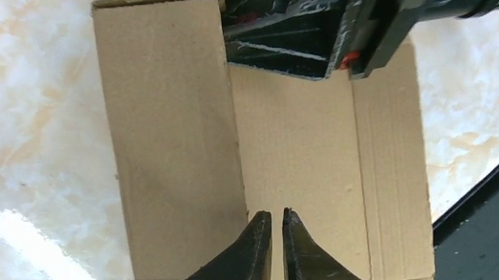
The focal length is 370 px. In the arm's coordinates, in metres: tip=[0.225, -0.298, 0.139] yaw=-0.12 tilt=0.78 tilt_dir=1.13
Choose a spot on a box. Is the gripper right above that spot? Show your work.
Box: pixel (218, 143)
Where the gripper would land: (225, 178)
Gap right in the image ≈ -0.021 m
Gap up in the image ≈ 0.031 m
Image right, in the arm's axes = (cos(yaw), sin(yaw)) = (cos(-0.12), sin(-0.12)) = (0.993, -0.120)
Image up, in the arm's axes = (-sin(yaw), cos(yaw)) = (0.120, 0.993)
Move = gap right × image right + gap up × image up = -0.021 × (0.993, -0.120) + 0.031 × (0.120, 0.993) = (-0.017, 0.033) m
Target = tip + move = (0.225, -0.298) + (-0.017, 0.033) = (0.208, -0.265) m
Length of the move = √((-0.017)² + 0.033²) = 0.037 m
Lined up (within 0.02 m)? 0.037 ≥ 0.02, so no
